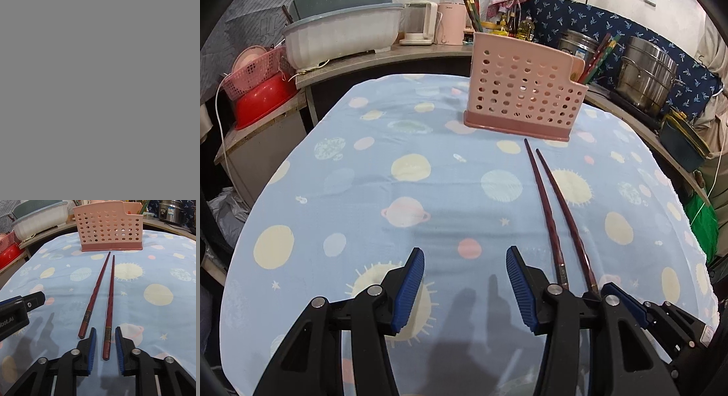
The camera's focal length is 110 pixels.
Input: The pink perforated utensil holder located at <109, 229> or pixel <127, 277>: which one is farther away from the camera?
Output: The pink perforated utensil holder located at <109, 229>.
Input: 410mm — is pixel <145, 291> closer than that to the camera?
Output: Yes.
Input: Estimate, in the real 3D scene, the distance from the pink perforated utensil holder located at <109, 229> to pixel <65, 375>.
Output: About 314mm.
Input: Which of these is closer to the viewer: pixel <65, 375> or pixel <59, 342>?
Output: Pixel <65, 375>.
